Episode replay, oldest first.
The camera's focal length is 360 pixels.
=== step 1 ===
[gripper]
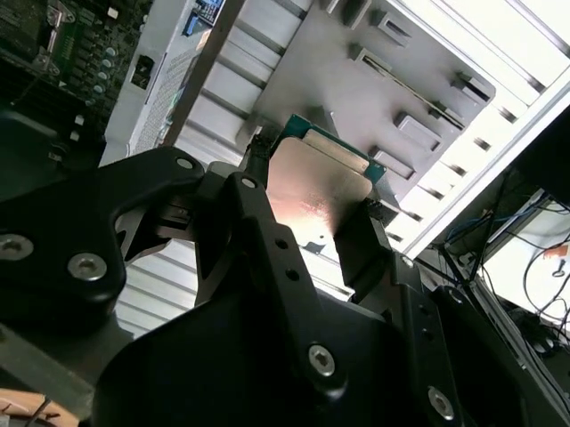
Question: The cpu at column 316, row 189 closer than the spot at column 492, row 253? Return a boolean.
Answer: True

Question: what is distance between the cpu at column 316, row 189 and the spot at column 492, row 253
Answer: Approx. 150.7 centimeters

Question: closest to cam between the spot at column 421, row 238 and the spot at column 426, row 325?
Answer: The spot at column 426, row 325

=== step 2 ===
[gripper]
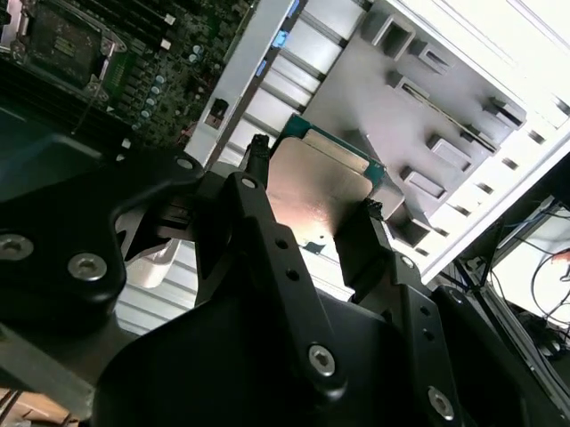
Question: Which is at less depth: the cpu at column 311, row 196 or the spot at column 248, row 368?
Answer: The spot at column 248, row 368

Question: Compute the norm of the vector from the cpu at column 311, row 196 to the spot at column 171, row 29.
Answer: Approx. 27.7 centimeters

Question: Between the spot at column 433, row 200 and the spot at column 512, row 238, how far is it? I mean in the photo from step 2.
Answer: Approx. 115.5 centimeters

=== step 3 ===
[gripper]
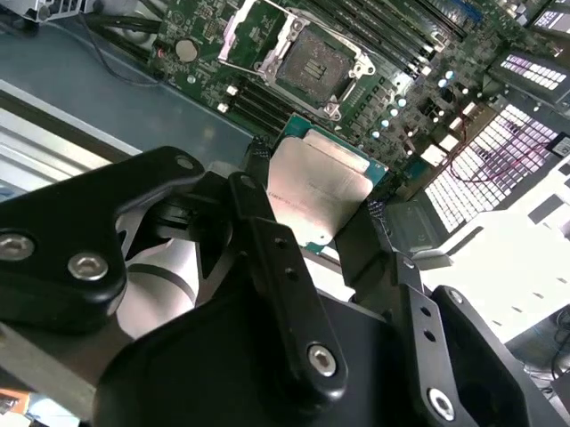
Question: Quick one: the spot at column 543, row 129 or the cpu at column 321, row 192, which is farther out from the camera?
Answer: The spot at column 543, row 129

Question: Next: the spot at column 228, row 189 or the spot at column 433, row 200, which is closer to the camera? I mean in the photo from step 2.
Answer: The spot at column 228, row 189

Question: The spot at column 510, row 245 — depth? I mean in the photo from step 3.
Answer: Approx. 48.9 centimeters

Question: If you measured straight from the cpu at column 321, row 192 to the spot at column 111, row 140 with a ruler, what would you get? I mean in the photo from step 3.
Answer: Approx. 16.0 centimeters

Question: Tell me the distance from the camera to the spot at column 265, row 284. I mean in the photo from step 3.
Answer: Approx. 7.4 centimeters

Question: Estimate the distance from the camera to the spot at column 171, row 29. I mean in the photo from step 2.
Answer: Approx. 33.2 centimeters

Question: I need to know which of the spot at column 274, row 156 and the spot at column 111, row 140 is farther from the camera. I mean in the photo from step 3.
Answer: The spot at column 111, row 140

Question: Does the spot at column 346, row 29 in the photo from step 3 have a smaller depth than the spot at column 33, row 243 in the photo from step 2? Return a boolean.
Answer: False

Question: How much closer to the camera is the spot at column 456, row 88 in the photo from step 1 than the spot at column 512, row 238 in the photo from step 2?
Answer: 98.5 centimeters

